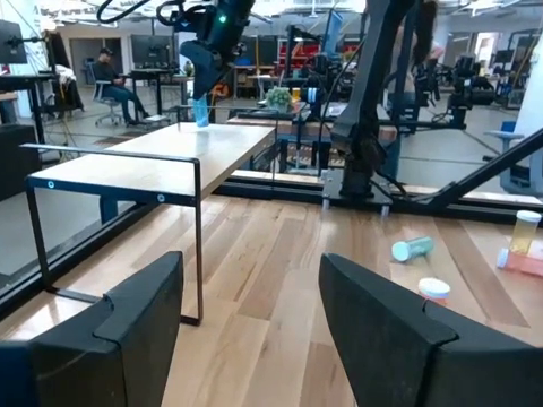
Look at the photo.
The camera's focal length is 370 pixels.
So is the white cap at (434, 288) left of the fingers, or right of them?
right
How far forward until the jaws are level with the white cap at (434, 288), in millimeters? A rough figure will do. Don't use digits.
one hundred ninety-seven millimetres
